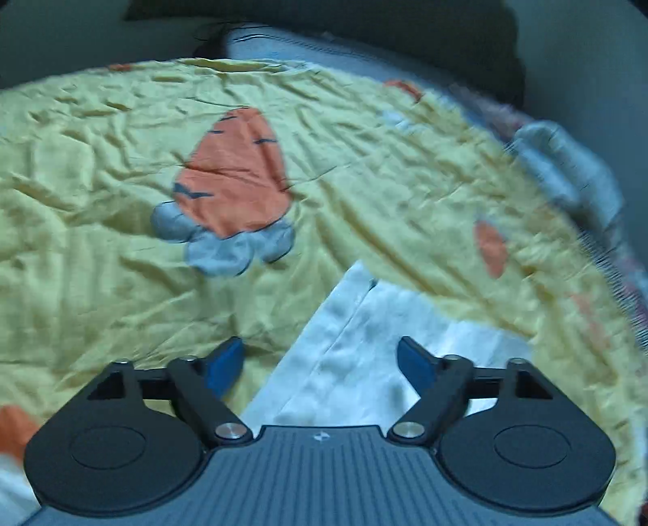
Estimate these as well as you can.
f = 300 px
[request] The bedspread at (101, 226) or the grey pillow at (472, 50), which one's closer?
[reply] bedspread
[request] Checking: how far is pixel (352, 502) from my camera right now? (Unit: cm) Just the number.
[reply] 4
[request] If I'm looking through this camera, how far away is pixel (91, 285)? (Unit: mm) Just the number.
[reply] 127
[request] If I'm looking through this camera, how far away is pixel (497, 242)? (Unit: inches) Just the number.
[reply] 10
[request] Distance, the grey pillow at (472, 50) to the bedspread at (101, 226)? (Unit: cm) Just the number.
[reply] 177
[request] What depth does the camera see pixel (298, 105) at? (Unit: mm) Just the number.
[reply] 310
